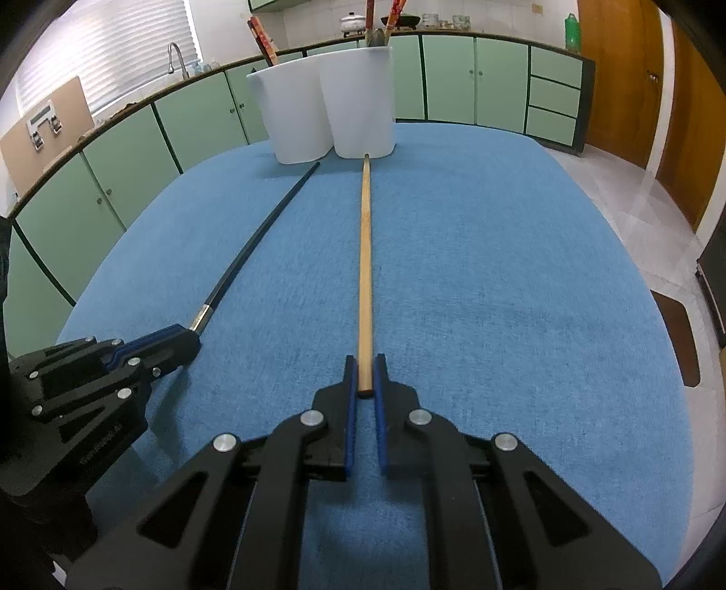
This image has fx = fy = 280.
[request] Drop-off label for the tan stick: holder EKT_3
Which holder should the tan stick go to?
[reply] Holder EKT_3
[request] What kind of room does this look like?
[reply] A kitchen
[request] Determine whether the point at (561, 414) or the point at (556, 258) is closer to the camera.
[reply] The point at (561, 414)
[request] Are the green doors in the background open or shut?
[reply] Shut
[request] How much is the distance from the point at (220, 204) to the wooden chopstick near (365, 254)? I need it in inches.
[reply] Approximately 7.5 inches
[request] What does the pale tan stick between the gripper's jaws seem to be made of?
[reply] It seems to be made of wood.
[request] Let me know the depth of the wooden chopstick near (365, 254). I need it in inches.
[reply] Approximately 6.6 inches
